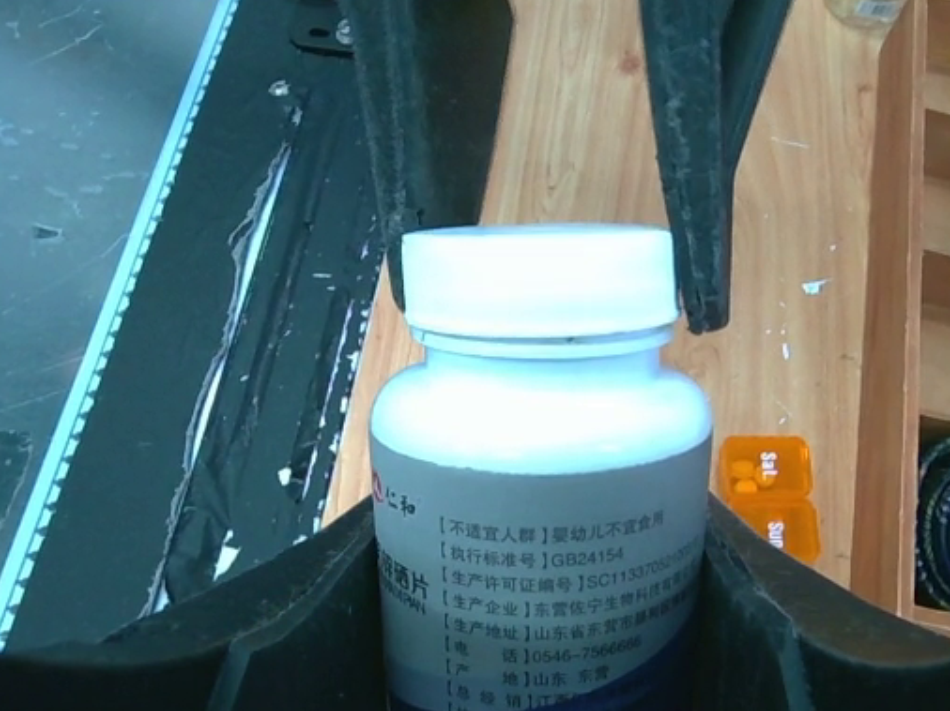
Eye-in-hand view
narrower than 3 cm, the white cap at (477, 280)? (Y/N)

Y

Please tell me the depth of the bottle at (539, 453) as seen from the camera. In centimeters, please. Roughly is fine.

The depth is 9 cm.

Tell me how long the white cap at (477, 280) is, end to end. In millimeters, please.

Approximately 36 mm.

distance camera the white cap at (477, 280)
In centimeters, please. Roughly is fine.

Approximately 9 cm.

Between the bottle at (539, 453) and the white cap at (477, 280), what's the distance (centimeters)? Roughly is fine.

About 2 cm.

